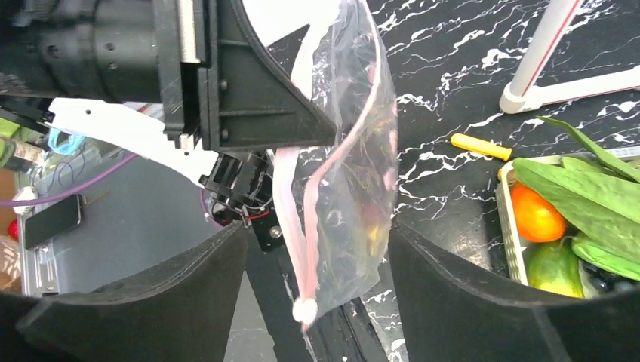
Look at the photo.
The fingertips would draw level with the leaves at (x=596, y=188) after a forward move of 12 centimetres.
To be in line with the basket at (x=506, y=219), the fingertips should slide 23 centimetres right.
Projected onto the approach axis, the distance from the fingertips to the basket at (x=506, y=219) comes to 14 centimetres.
